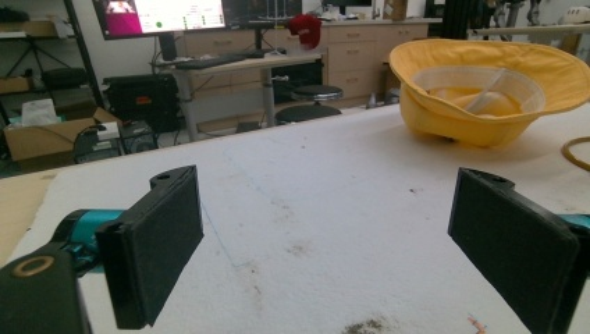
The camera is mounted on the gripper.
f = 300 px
[request] depth of pixel 54,32
Report lengths in centimeters. A rough figure will do. Tell me briefly.
[reply] Maybe 227 centimeters.
[request] Quick one: depth of the hat near 486,91 (centimeters)? A rough figure will do. Tell me briefly.
[reply] 40 centimeters.
[request] what depth is pixel 338,142 at
Report lengths in centimeters. A rough figure will do. Tell me briefly.
[reply] Looks like 40 centimeters.
[request] The hat near 486,91 to pixel 203,199, how far (centimeters)? A rough figure will do. Tell me briefly.
[reply] Somewhere around 39 centimeters.
[request] Is pixel 380,309 out past 29 centimeters from the camera? (Y/N)
[reply] N
[request] Judging from the image, how far is pixel 380,309 from pixel 338,142 (centimeters)? A rough figure will do. Tell me briefly.
[reply] About 26 centimeters, straight-line.
